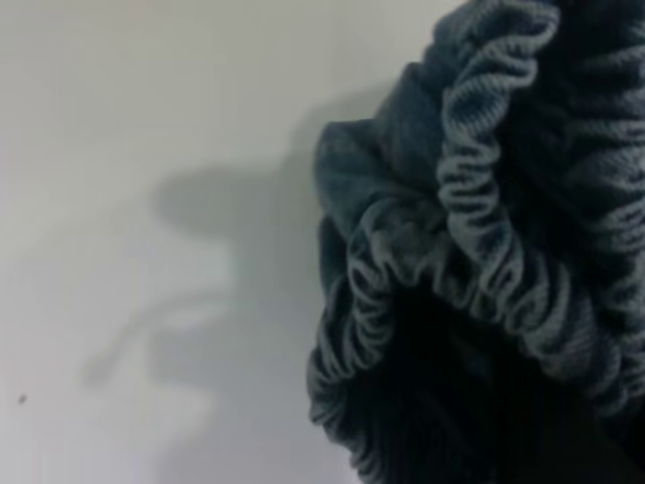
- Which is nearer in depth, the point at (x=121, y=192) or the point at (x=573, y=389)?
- the point at (x=573, y=389)
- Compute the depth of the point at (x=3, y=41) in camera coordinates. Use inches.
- about 11.2 in
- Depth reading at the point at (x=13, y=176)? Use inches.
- about 10.9 in
